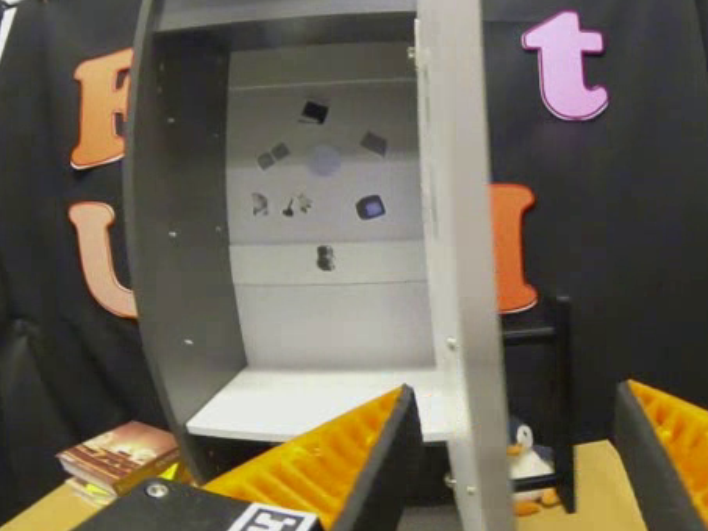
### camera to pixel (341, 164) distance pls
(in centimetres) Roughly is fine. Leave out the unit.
82

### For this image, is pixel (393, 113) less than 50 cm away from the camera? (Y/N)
N

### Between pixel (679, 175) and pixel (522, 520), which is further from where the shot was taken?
pixel (679, 175)

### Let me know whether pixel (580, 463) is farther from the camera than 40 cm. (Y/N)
Y

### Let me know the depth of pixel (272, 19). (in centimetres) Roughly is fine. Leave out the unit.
52

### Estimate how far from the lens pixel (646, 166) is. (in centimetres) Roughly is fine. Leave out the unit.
91

